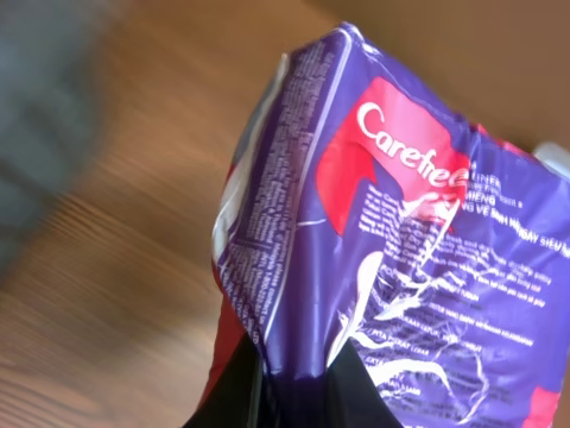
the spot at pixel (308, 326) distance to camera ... 7.4 cm
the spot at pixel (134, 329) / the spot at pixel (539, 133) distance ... 56.1 cm
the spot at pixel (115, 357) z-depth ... 38.4 cm
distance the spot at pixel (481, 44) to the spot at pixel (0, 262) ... 55.6 cm
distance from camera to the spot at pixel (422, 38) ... 48.6 cm
